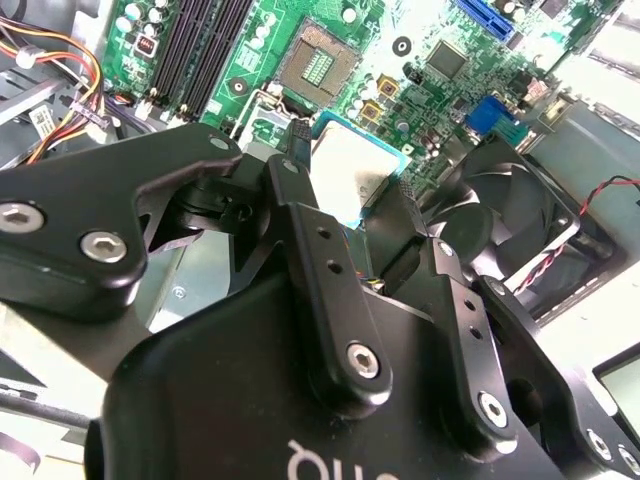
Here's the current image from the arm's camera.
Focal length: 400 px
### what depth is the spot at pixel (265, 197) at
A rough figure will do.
I'd say 11 cm.

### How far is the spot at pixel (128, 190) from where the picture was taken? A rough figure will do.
The spot at pixel (128, 190) sits about 8 cm away.

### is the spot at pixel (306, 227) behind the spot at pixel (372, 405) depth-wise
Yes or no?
Yes

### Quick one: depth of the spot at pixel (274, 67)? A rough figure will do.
It's 25 cm away.

